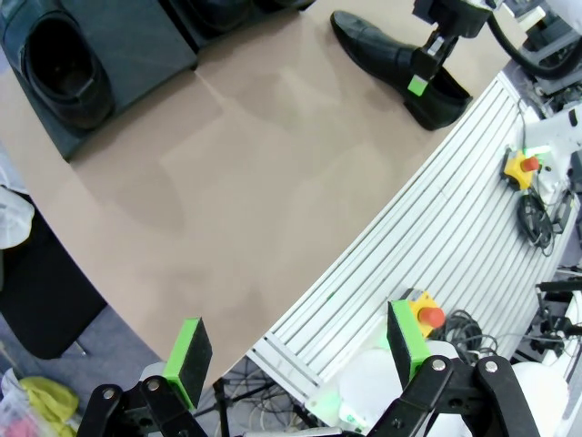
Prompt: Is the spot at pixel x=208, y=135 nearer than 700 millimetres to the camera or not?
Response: yes

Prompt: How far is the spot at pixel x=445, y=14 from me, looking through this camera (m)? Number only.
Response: 0.307

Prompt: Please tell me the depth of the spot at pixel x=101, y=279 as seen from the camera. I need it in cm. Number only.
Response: 38.0

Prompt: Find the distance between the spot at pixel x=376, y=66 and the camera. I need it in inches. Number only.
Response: 19.1

